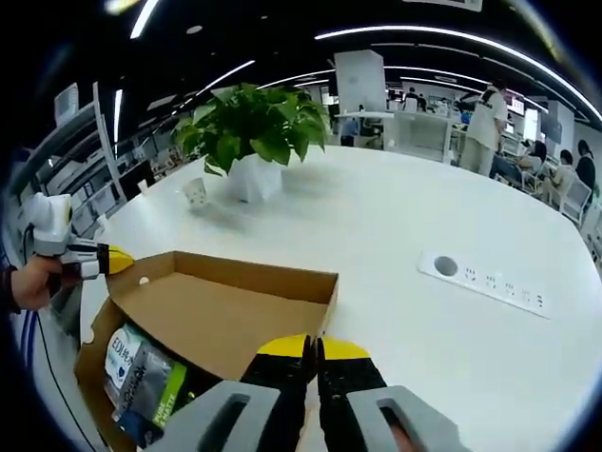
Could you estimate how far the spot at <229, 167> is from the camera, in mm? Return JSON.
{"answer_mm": 337}
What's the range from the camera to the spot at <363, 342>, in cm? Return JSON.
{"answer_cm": 18.7}
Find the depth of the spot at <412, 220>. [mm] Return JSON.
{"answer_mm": 353}
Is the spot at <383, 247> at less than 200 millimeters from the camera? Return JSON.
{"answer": false}
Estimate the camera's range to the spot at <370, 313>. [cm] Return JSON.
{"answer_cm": 21.5}
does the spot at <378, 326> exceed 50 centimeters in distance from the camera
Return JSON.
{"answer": false}
